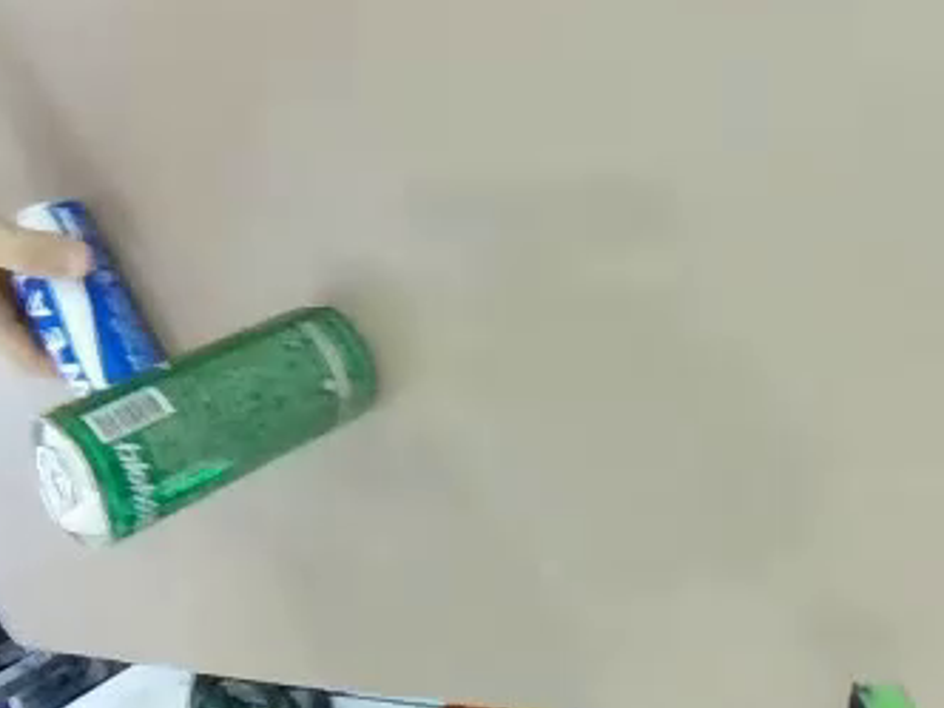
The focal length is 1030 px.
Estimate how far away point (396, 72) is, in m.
0.324
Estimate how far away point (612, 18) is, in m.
0.266
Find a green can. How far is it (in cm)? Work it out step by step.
Pixel: (206, 422)
Opposite edges: (177, 358), (230, 481)
Span in pixels = √((230 - 177)² + (481 - 358)²) = 134 px
True span ≈ 4.7 cm
Distance from the camera = focal length × true span / span in pixels = 1030 × 4.7 / 134 = 36.1 cm
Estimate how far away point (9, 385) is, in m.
0.695
